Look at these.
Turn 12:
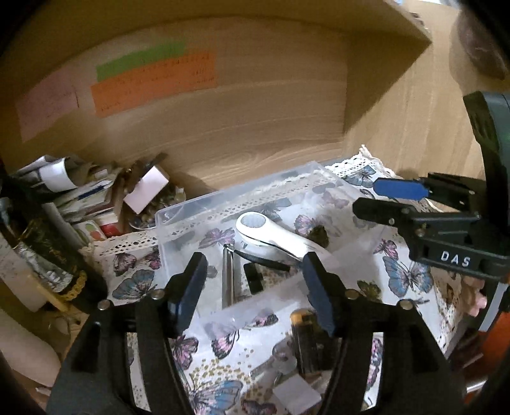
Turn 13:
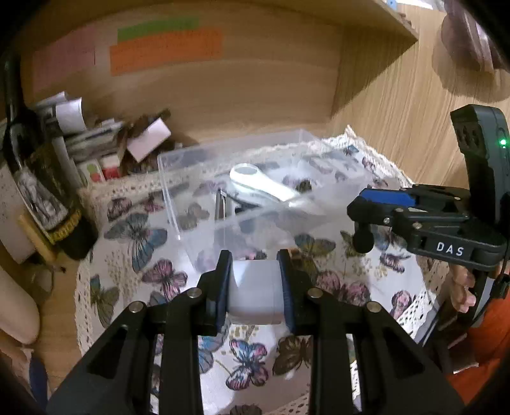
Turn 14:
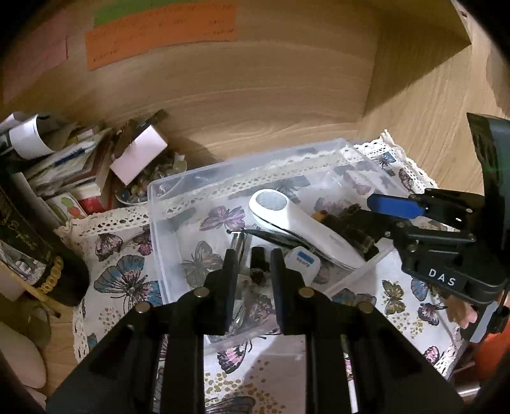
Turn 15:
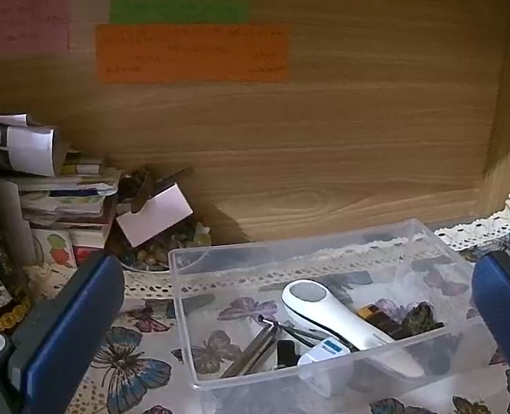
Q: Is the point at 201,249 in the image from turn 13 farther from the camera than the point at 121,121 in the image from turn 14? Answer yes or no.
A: No.
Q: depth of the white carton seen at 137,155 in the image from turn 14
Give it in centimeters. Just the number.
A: 18.9
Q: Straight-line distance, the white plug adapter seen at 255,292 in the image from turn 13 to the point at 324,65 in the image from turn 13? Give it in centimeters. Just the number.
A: 51.3
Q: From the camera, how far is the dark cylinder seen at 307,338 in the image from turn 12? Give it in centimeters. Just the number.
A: 16.1
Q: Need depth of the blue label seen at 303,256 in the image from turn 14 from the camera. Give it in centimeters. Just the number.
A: 16.0
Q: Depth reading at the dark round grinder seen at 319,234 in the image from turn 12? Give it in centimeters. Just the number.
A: 25.9
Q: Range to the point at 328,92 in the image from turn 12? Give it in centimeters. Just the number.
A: 36.6
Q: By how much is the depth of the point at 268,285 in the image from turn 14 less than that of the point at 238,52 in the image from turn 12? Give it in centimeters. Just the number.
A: 7.2
